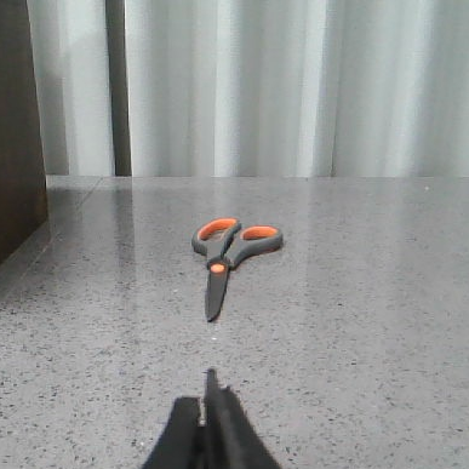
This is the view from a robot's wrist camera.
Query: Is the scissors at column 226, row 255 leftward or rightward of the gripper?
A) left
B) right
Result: B
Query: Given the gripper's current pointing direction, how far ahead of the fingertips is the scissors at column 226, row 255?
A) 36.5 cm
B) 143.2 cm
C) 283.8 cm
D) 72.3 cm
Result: A
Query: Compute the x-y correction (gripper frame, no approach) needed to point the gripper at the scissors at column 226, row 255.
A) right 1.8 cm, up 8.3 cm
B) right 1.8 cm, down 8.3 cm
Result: B
